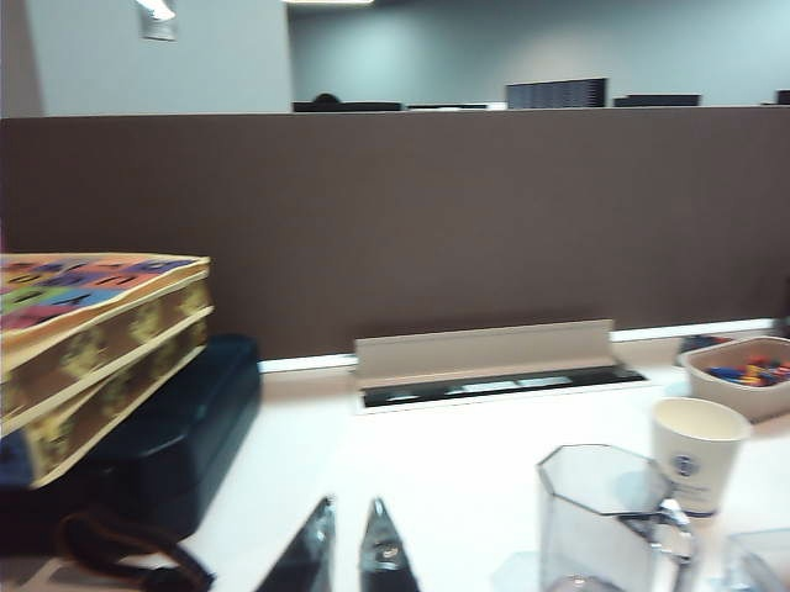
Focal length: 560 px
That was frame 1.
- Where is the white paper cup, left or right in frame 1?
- right
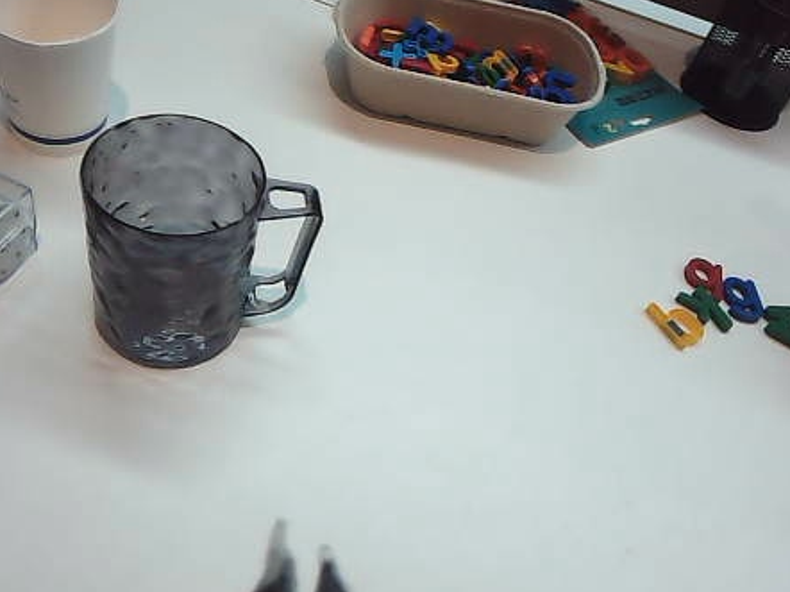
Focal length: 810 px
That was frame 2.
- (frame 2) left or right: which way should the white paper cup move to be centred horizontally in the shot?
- right
